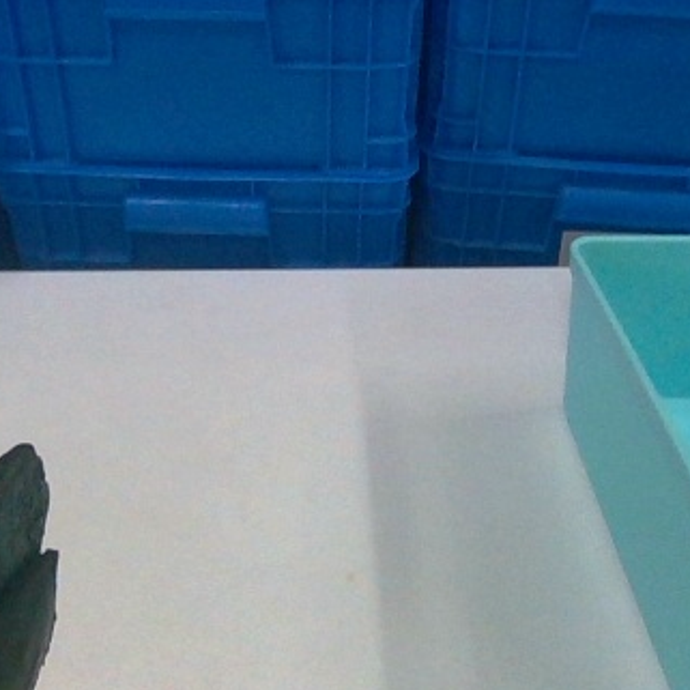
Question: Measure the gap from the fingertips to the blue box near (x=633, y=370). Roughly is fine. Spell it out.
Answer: twenty-seven centimetres

